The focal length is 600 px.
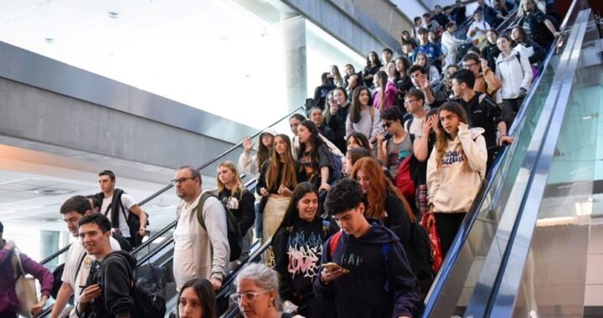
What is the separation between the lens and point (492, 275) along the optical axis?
9.77 feet

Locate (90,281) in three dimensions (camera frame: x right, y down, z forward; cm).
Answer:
(-130, 76, 368)

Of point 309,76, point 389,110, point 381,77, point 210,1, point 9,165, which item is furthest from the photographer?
point 309,76

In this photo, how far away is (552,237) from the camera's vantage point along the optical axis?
14.2ft

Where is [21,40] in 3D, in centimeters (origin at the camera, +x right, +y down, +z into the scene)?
(-427, -181, 908)

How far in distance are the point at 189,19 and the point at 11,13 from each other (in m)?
4.26

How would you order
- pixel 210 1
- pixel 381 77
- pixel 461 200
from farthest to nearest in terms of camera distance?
1. pixel 210 1
2. pixel 381 77
3. pixel 461 200

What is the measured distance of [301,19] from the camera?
49.6 feet

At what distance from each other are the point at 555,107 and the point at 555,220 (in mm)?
1624

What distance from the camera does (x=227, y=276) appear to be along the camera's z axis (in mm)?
4422

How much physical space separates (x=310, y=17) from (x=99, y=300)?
41.9ft

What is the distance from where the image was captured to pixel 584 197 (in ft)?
20.7

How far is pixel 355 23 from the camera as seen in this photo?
59.0ft

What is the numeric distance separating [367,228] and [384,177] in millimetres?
787

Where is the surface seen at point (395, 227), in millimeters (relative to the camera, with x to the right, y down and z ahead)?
(535, 388, 3383)

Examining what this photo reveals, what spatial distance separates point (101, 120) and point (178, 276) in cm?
627

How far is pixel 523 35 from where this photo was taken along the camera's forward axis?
9.16 meters

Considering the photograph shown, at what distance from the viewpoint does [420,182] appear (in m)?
4.89

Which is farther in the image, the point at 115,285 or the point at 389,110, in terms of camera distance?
the point at 389,110

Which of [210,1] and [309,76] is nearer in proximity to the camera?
[210,1]

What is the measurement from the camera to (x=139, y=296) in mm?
3555

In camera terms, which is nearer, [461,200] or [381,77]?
[461,200]

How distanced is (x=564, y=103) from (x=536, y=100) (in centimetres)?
58
